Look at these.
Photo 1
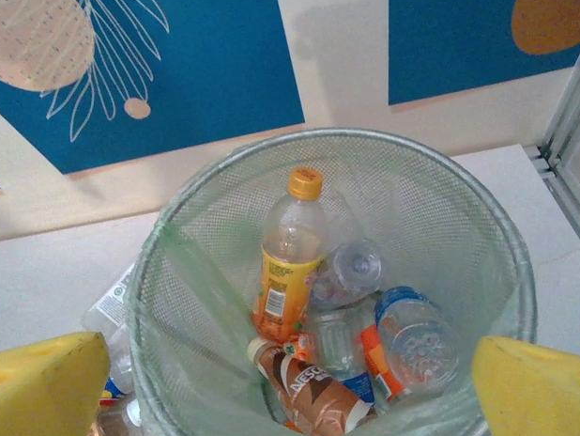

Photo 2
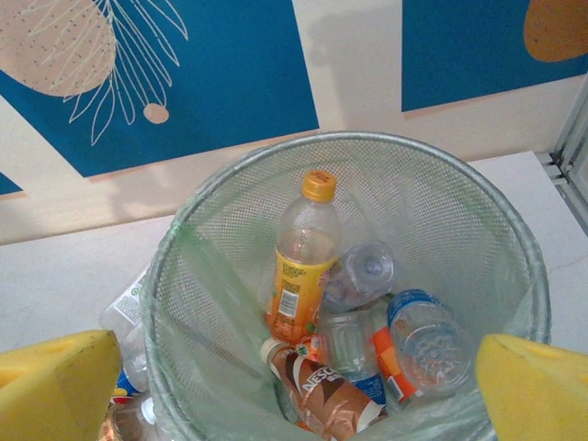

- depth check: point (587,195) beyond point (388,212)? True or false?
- True
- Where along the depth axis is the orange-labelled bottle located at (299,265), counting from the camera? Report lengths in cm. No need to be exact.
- Around 35 centimetres
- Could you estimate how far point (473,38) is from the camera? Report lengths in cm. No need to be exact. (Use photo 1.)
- Around 46 centimetres
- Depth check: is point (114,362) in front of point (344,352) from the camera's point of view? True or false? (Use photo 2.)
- True
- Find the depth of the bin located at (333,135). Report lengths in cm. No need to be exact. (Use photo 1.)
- Around 32 centimetres
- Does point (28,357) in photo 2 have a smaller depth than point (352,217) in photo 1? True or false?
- True
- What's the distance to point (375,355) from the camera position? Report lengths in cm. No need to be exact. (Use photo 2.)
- Around 42 centimetres
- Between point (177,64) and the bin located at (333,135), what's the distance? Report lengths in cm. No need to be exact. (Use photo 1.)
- Around 27 centimetres
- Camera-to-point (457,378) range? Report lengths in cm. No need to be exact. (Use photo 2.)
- Around 30 centimetres
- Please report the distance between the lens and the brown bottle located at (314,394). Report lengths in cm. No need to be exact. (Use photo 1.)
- Around 34 centimetres
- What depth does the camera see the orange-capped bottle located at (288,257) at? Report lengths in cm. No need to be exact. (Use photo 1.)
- Around 35 centimetres
